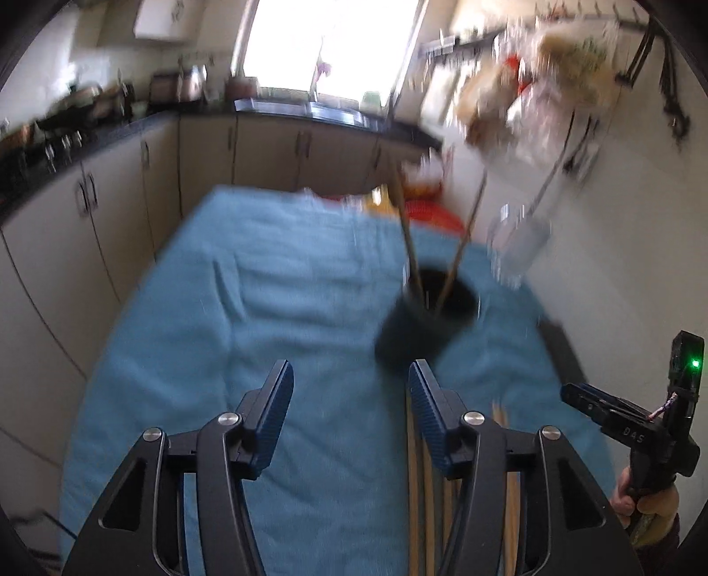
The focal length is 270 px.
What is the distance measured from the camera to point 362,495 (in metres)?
0.183

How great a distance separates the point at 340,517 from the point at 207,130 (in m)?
1.593

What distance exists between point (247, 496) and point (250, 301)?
0.696ft

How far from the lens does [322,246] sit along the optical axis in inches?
16.67

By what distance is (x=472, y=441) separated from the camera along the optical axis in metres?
0.067

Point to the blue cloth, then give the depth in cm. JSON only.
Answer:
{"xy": [266, 288], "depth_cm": 32.6}

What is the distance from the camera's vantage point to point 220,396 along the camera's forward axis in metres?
0.213

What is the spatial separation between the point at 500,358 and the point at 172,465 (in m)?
0.395

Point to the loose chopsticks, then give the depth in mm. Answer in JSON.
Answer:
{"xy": [415, 488], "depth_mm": 195}

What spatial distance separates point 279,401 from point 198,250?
1.089ft

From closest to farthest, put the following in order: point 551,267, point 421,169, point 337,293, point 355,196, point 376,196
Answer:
point 337,293 → point 551,267 → point 376,196 → point 421,169 → point 355,196

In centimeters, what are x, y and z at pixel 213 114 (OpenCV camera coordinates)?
(-71.4, -93.4, 104.0)

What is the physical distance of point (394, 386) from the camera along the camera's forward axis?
0.897ft

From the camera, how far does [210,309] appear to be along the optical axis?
0.914 ft

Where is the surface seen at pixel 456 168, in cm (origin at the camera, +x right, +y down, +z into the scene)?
(48.5, -58.6, 109.9)

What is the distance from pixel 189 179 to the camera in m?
1.276

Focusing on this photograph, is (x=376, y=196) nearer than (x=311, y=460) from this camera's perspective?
No

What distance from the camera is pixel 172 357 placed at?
0.731 ft

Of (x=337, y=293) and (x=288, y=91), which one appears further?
(x=288, y=91)

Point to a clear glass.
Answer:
(518, 248)

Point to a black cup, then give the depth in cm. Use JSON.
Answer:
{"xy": [429, 324], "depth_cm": 22.5}
